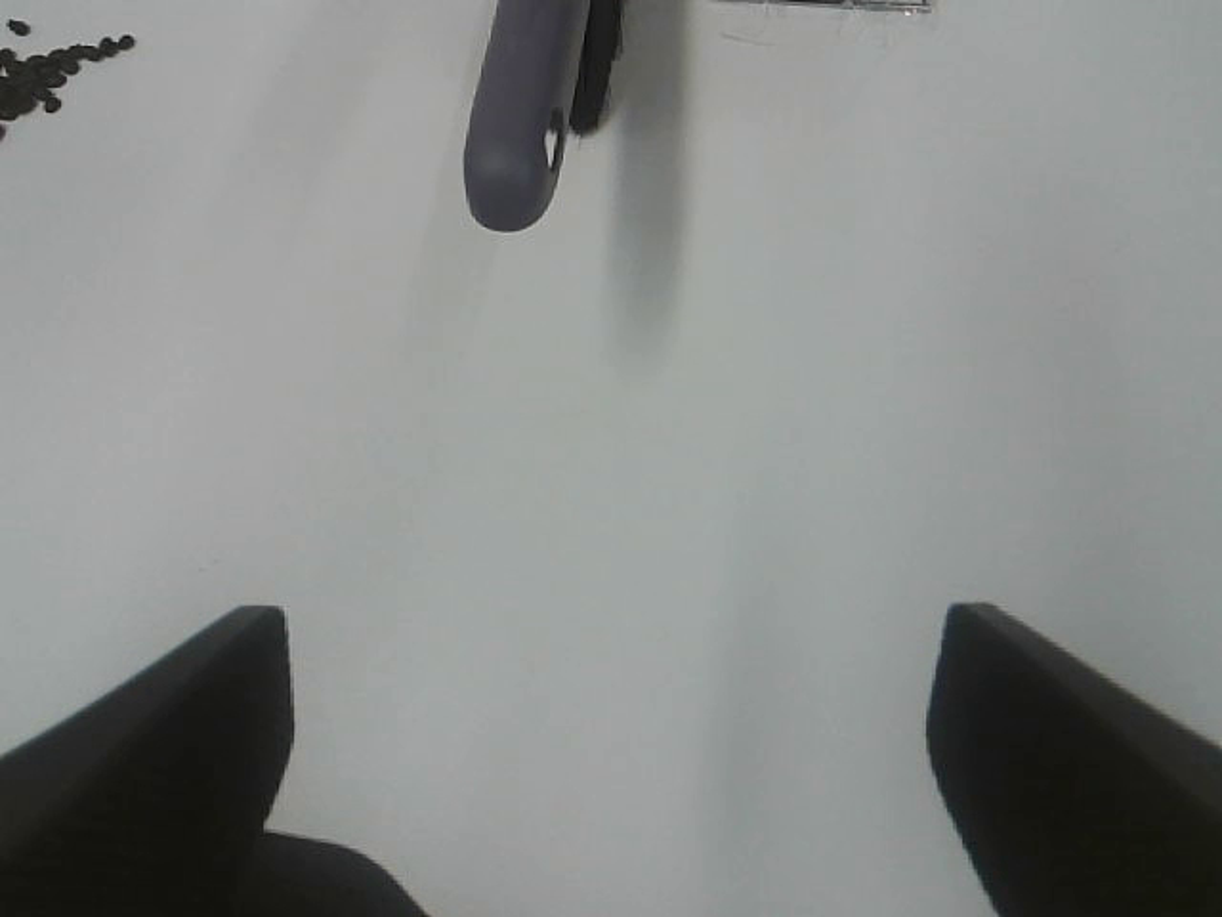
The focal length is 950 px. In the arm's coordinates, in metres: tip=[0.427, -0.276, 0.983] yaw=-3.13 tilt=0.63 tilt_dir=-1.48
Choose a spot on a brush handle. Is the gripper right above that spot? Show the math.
Brush handle: at (518, 123)
Where the gripper would land: (632, 678)
Error right in the picture ≈ -0.031 m
Error up in the picture ≈ 0.158 m
Picture right, in the arm's axes = (cos(yaw), sin(yaw)) = (cos(-3.13), sin(-3.13)) = (-1.000, -0.012)
Picture up, in the arm's axes = (-sin(yaw), cos(yaw)) = (0.012, -1.000)
Move = error right × picture right + error up × picture up = -0.031 × (-1.000, -0.012) + 0.158 × (0.012, -1.000) = (0.033, -0.158) m
New position = tip + move = (0.427, -0.276) + (0.033, -0.158) = (0.460, -0.434) m
Length of the move = √(0.033² + (-0.158)²) = 0.161 m
Lined up (within 0.02 m)? 0.161 ≥ 0.02, so no
